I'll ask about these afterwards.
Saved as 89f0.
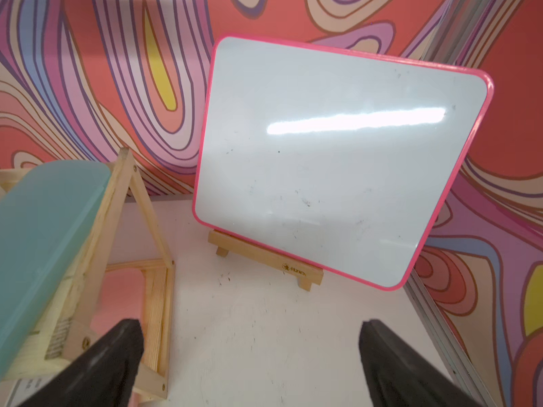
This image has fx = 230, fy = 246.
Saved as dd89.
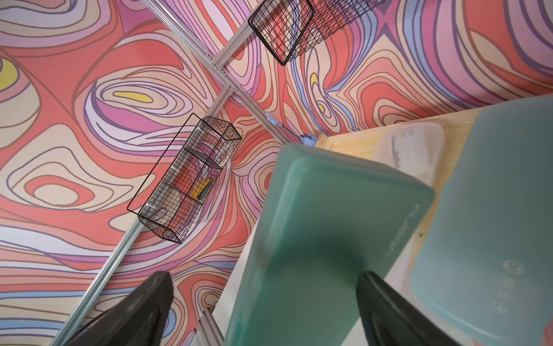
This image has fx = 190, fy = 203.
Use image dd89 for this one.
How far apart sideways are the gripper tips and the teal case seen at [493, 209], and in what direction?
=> right 20 cm
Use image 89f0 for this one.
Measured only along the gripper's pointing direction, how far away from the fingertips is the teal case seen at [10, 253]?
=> about 6 cm
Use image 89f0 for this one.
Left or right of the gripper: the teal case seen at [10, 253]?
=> left
